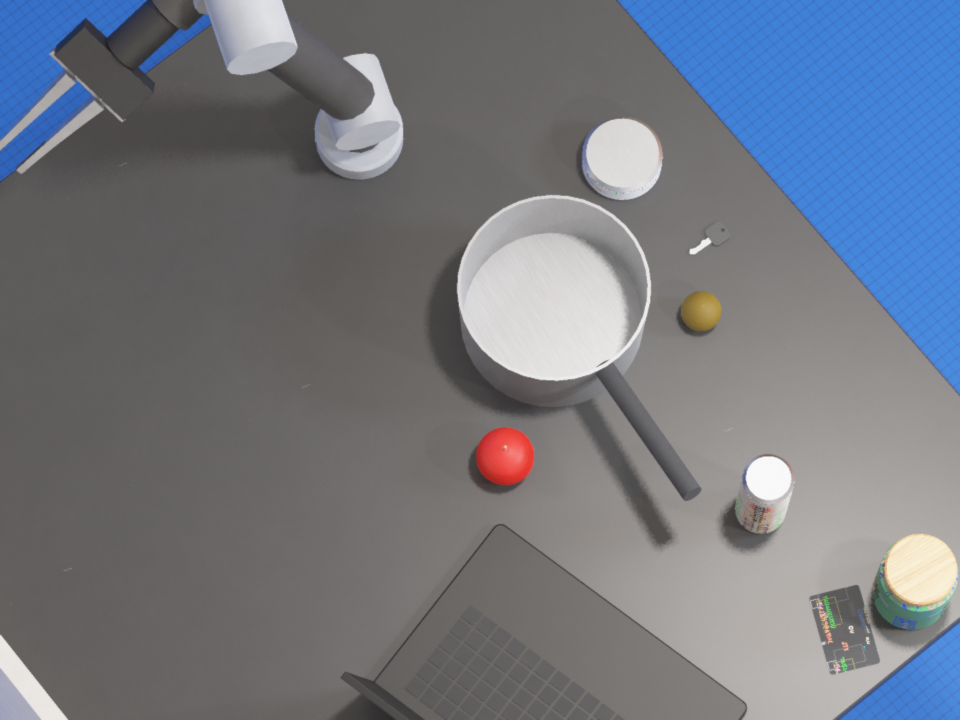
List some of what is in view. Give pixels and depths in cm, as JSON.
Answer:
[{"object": "can", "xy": [764, 493], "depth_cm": 442.1}, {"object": "jar", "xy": [915, 581], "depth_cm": 441.9}]

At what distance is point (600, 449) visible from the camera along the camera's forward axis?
180.02 inches

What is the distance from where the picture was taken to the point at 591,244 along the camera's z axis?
463.0cm

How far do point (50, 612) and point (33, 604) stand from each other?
0.065 feet

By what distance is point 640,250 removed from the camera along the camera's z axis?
4512mm

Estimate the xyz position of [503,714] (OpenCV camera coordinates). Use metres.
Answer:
(0.024, 0.365, 4.481)

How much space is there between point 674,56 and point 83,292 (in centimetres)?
129.6

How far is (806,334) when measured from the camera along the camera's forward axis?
181.39 inches

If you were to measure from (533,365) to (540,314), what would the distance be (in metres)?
0.057

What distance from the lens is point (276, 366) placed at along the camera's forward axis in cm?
459.7

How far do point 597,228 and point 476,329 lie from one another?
0.549ft

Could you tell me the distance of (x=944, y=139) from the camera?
5.647m

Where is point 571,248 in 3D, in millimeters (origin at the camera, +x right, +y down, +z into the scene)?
(97, -118, 4629)

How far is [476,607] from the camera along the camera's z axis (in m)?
4.513

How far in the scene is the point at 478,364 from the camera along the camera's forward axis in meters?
4.568
